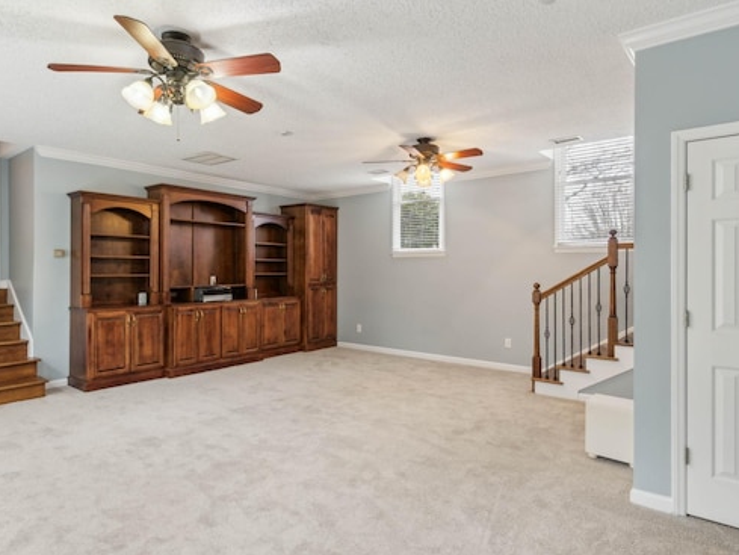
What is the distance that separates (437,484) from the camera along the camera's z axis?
301 centimetres

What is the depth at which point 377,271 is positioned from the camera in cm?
770

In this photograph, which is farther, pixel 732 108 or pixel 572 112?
pixel 572 112

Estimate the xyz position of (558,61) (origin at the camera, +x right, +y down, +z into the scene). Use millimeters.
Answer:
(1183, -1358, 3109)

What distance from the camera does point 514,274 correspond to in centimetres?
626

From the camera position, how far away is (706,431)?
2.62 metres

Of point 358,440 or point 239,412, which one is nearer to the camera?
point 358,440

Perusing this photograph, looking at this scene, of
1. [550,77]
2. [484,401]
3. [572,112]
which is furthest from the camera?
[484,401]

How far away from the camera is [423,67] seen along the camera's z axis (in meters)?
3.16

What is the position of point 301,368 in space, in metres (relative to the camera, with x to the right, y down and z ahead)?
(-0.90, 1.19, 6.43)

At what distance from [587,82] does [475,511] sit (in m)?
2.91

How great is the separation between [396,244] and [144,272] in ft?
11.7

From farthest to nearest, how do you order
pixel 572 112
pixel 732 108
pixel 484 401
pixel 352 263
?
pixel 352 263
pixel 484 401
pixel 572 112
pixel 732 108

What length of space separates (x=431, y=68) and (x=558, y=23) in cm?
82

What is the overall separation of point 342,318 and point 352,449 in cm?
470

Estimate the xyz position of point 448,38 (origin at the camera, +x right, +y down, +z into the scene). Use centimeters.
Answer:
(44, -135, 278)

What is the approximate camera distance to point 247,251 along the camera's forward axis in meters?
6.96

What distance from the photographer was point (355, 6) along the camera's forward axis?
242cm

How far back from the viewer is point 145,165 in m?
6.05

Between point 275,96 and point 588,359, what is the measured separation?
3.83m

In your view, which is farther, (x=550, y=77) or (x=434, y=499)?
(x=550, y=77)

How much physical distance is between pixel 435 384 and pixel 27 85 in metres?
4.62

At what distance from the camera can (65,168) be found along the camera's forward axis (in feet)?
17.9
